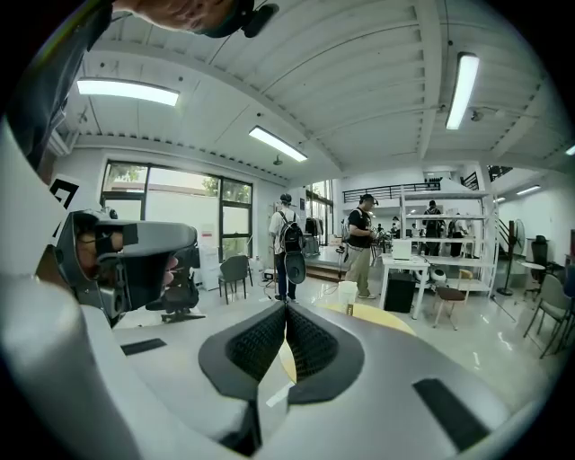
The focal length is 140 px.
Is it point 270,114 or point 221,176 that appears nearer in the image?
point 270,114

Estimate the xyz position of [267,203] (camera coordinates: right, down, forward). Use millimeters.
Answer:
(-559, -872, 3886)

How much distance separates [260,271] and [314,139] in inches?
119.65

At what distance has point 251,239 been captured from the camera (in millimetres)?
3784

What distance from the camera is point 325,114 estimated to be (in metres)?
1.60

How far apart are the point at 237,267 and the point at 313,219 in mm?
3964

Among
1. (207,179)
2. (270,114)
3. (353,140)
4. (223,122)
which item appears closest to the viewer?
(270,114)

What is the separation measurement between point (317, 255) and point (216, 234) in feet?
11.39

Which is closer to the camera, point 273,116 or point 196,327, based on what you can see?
point 196,327

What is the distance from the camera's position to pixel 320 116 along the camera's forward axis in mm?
1644

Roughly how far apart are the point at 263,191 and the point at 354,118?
284.7cm

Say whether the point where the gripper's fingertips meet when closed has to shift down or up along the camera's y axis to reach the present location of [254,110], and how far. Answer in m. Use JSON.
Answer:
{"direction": "up", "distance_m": 1.801}

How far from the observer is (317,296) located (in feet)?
7.40

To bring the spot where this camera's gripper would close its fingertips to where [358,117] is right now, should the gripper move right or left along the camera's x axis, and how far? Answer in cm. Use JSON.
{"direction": "right", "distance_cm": 111.1}

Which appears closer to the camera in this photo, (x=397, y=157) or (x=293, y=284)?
(x=293, y=284)

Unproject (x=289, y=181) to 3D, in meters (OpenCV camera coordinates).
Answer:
(0.113, -1.723, 4.285)

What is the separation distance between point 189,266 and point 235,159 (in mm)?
2646

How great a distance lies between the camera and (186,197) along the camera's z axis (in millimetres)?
2611

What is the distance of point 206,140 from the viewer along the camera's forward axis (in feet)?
6.69

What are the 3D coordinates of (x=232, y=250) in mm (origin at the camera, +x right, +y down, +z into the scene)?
(-1442, 455, 3447)

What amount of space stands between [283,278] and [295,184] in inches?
124.02

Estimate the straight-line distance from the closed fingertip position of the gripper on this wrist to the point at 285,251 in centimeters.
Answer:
182.3

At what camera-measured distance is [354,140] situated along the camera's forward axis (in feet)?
7.09

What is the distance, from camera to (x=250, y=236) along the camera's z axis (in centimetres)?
378.3

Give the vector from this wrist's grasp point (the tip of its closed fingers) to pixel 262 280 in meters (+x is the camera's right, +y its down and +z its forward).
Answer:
(-0.537, 1.048, 2.897)

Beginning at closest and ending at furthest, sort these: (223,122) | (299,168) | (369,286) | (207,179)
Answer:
(223,122) → (369,286) → (207,179) → (299,168)

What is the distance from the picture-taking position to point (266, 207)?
385.8cm
